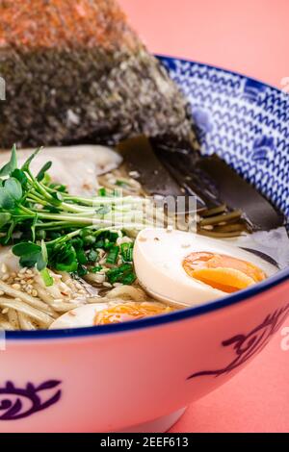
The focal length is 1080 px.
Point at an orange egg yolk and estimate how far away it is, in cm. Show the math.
Location: (222, 271)
Opposite edges: (183, 263), (263, 279)
Size in the image = sqrt((263 - 183)^2 + (279 - 263)^2) = 82 px
Real size: about 3.1 cm
Distance = focal length * real size / size in the image = 1080 * 3.1 / 82 = 40.8 cm
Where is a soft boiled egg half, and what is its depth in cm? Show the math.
Location: (194, 266)
Opposite edges: (134, 260), (275, 272)
Size in the image = sqrt((275 - 134)^2 + (272 - 260)^2) = 142 px
Real size: about 5.4 cm
Distance = focal length * real size / size in the image = 1080 * 5.4 / 142 = 41.1 cm
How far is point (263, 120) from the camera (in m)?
0.517
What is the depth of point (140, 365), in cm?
33.9
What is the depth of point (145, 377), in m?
0.344
